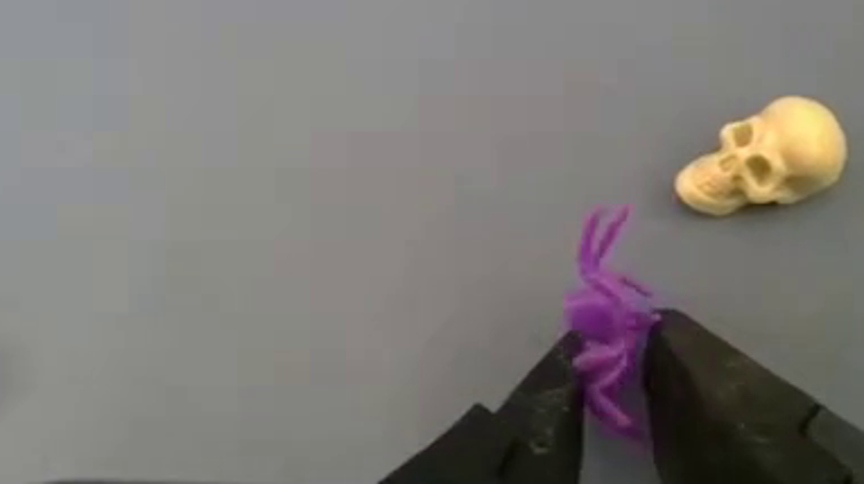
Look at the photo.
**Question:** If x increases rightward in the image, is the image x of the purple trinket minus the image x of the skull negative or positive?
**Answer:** negative

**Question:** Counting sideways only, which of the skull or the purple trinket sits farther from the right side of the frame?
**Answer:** the purple trinket

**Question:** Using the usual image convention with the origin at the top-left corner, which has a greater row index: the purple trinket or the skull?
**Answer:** the purple trinket

